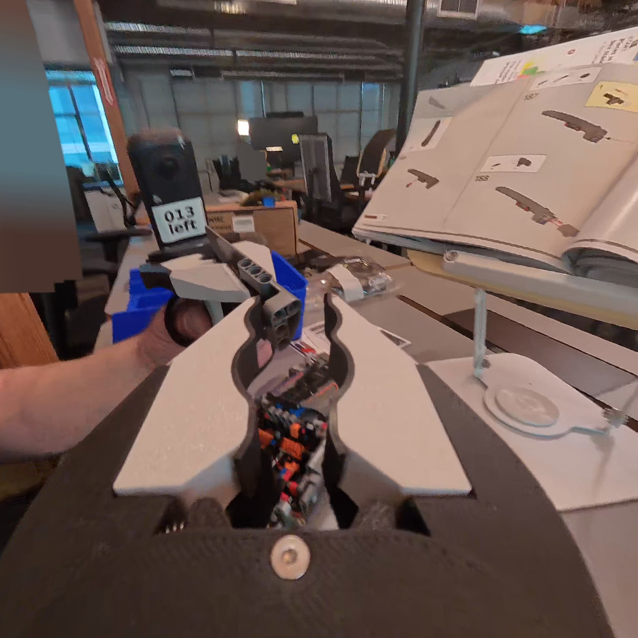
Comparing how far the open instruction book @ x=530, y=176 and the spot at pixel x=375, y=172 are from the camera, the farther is the spot at pixel x=375, y=172.
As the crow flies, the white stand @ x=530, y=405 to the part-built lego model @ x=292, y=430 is 28.1 centimeters.
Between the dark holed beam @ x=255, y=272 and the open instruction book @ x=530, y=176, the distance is 30.0 centimeters.
